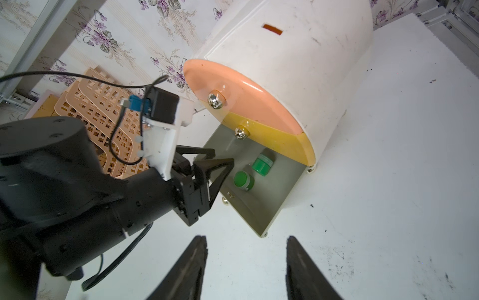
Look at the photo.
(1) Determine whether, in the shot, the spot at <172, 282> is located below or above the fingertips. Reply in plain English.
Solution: The spot at <172, 282> appears below the fingertips in the shot.
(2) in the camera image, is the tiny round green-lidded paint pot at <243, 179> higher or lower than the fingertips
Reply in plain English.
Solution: The tiny round green-lidded paint pot at <243, 179> is higher in the camera image.
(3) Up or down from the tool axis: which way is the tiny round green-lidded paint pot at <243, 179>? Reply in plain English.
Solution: In gripper coordinates, pointing straight at the tiny round green-lidded paint pot at <243, 179> requires the gripper to move down.
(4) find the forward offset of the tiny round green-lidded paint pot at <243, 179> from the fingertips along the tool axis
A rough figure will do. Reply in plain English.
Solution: The along-axis distance from the fingertips to the tiny round green-lidded paint pot at <243, 179> works out to 216 mm.
